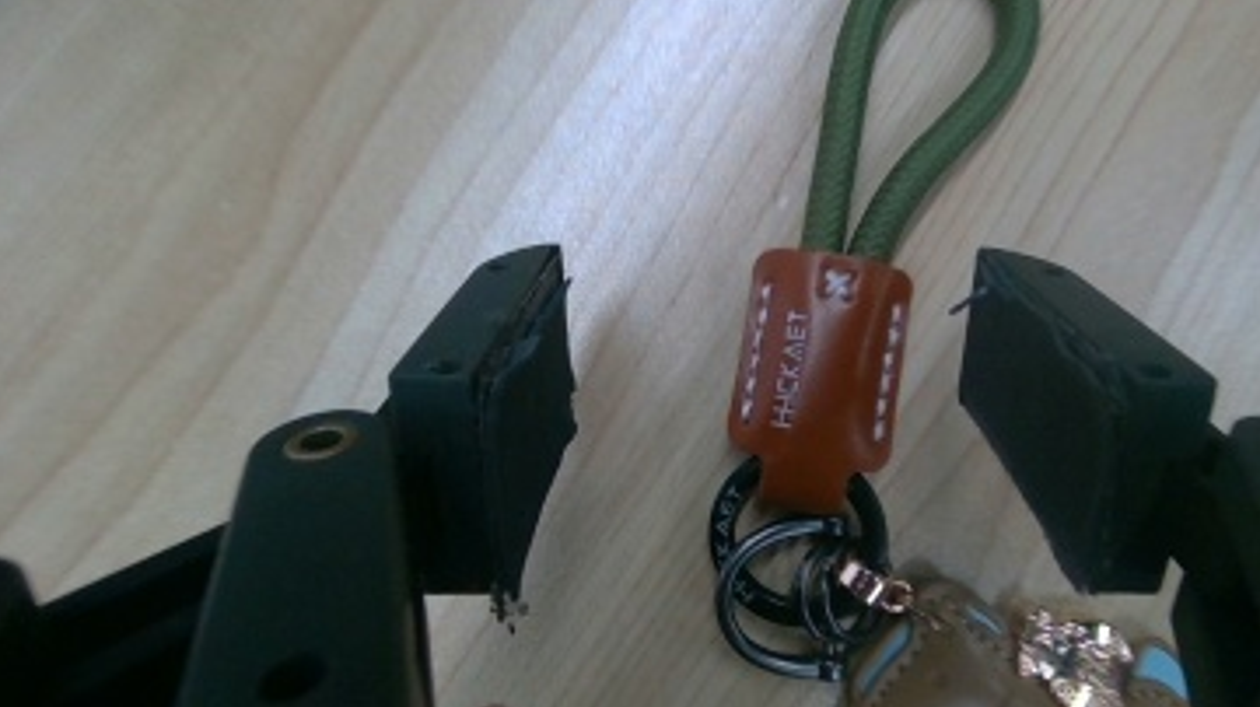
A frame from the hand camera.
Q: For the orange leather wrap at x=810, y=418 to end up at the small charm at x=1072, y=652, does it shift right or left?
A: right
Q: Please say whether the orange leather wrap at x=810, y=418 is narrow enough for gripper fingers that open to 0.013 meters.
A: no
Q: Toward the orange leather wrap at x=810, y=418 in the image: is the small charm moved up or down?
A: up
